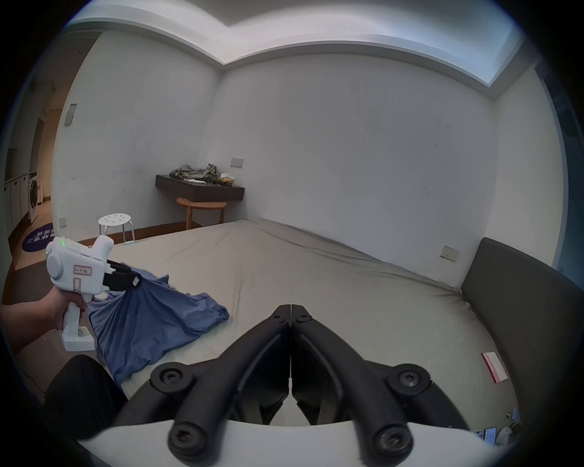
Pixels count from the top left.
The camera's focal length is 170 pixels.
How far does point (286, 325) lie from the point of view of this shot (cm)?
8.7 centimetres
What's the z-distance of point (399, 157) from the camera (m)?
1.077 metres
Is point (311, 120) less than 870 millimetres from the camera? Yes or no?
no
